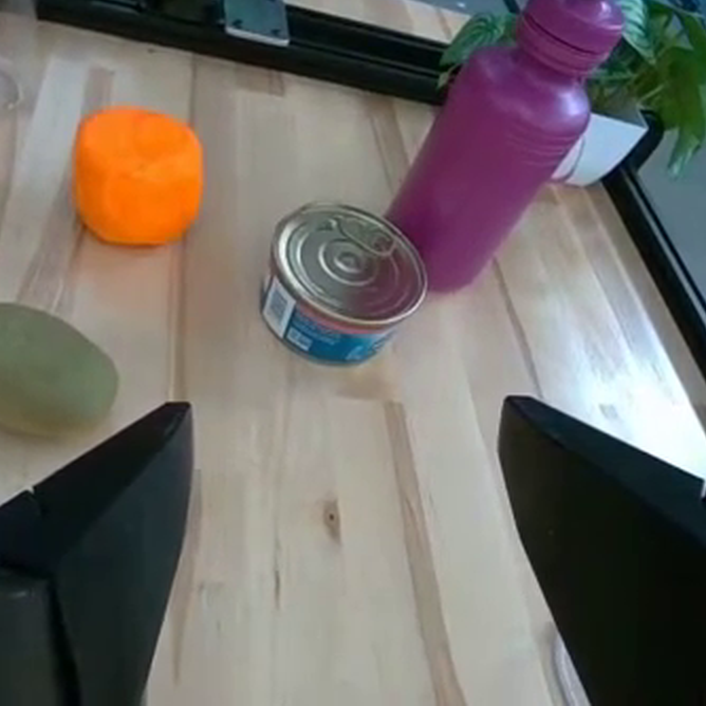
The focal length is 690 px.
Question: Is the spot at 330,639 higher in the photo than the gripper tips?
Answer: no

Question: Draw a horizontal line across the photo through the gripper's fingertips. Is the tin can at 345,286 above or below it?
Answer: above

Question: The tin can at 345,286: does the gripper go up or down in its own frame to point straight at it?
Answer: down

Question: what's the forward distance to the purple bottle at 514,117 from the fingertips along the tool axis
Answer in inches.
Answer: 10.0

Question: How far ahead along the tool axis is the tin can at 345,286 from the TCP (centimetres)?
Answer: 24.5

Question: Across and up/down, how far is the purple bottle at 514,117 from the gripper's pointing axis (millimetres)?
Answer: right: 95, then up: 30

